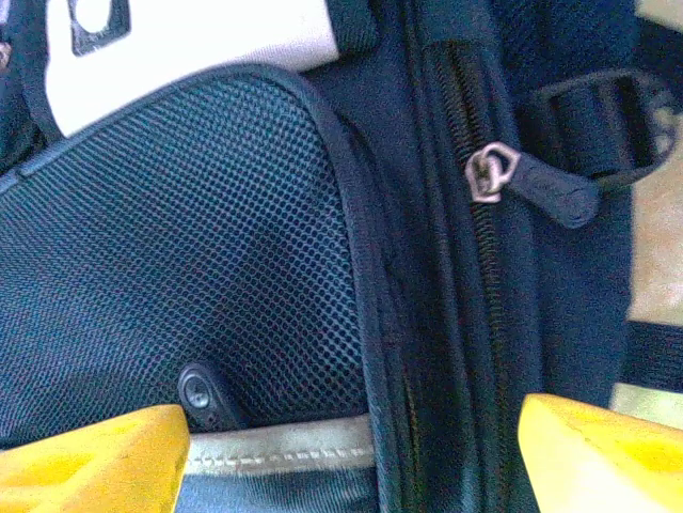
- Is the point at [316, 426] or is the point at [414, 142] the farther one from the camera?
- the point at [414, 142]
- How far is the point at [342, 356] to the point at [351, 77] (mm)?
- approximately 79 mm
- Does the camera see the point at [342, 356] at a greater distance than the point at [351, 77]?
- no
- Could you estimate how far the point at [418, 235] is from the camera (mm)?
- approximately 114 mm
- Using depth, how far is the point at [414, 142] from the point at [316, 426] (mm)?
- approximately 78 mm
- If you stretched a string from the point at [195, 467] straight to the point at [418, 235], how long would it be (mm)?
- approximately 81 mm
